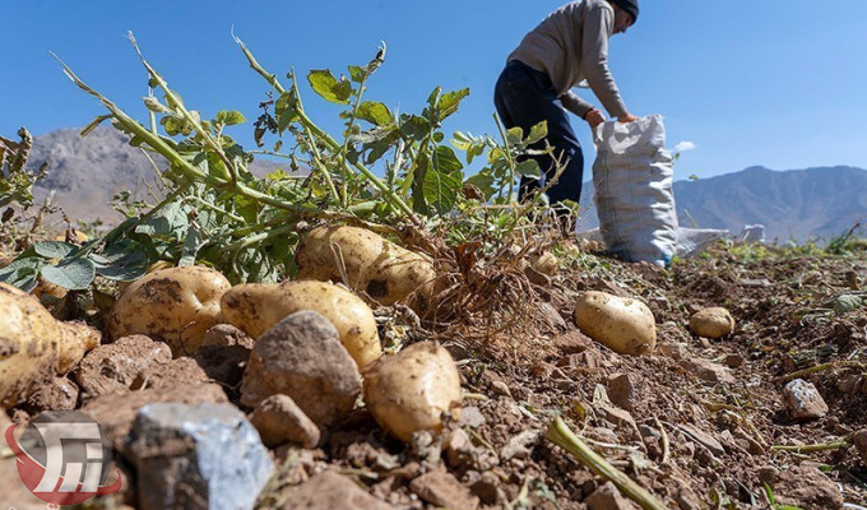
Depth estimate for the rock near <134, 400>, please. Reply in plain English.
The rock near <134, 400> is at a depth of 15.9 inches.
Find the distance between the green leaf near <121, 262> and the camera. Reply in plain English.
The camera sees the green leaf near <121, 262> at a depth of 25.4 inches.
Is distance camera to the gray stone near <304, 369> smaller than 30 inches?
Yes
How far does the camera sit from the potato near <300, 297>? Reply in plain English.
In camera coordinates, the potato near <300, 297> has a depth of 19.9 inches.
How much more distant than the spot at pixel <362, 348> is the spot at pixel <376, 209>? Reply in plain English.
The depth offset of the spot at pixel <376, 209> relative to the spot at pixel <362, 348> is 10.0 inches.
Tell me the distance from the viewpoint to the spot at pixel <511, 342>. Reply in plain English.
The camera is separated from the spot at pixel <511, 342> by 25.2 inches.
